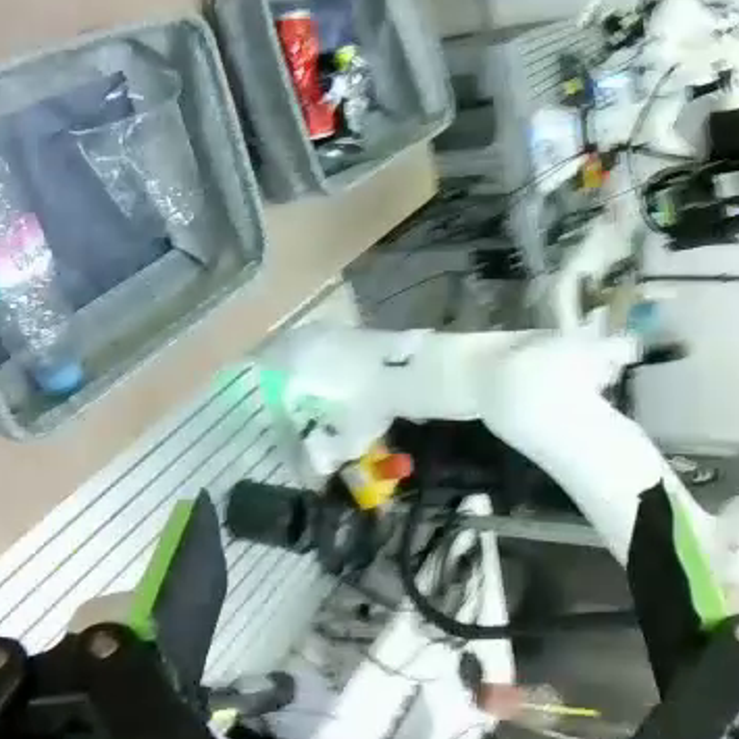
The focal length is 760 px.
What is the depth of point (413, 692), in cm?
109.8
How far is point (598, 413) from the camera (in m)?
0.789
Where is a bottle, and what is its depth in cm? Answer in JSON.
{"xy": [5, 250], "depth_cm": 47.6}
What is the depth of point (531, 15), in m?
3.324
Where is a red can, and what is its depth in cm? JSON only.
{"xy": [300, 42], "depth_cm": 70.5}
